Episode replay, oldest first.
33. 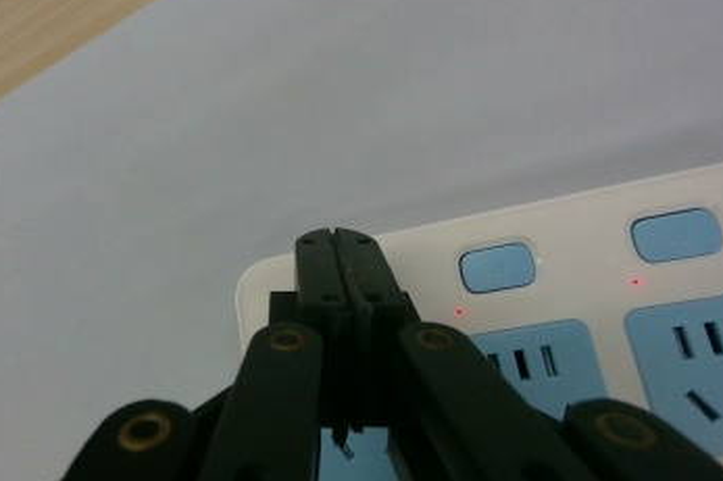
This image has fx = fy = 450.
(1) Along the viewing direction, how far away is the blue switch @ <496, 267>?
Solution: About 119 millimetres
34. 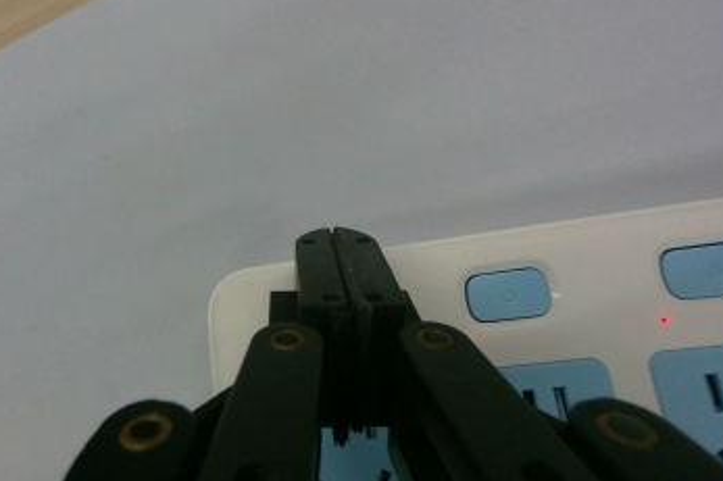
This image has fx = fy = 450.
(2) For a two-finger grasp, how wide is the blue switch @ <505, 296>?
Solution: About 11 millimetres
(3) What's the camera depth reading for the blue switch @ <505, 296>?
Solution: About 104 millimetres
